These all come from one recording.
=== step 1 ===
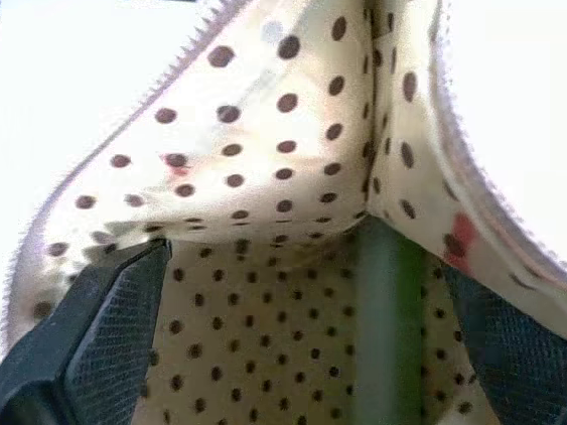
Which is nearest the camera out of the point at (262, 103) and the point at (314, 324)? The point at (262, 103).
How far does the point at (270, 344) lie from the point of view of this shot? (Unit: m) 0.125 meters.
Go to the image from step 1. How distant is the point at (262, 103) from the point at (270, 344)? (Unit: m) 0.081 meters.
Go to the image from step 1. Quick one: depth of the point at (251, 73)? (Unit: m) 0.068 meters.
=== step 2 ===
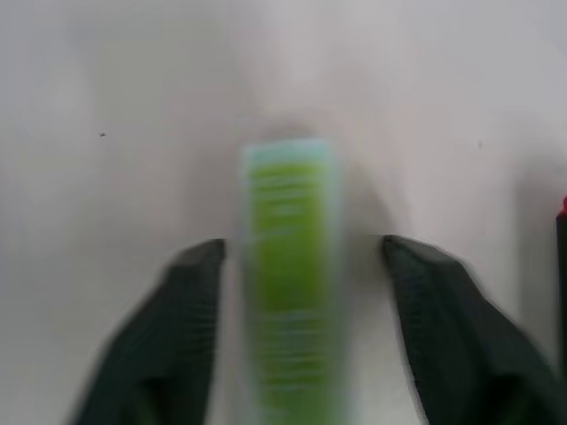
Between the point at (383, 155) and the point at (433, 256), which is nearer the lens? The point at (433, 256).
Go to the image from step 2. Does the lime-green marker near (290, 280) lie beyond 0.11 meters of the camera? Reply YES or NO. NO.
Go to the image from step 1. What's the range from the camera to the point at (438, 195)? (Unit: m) 0.061 meters.
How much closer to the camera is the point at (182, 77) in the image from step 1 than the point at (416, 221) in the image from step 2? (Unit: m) 0.039 meters.
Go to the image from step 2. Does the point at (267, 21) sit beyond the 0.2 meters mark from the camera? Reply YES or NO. NO.
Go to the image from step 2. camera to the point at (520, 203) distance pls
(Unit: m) 0.101 meters.
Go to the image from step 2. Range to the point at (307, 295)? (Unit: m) 0.088 meters.
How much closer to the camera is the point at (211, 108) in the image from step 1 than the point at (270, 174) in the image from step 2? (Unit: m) 0.022 meters.
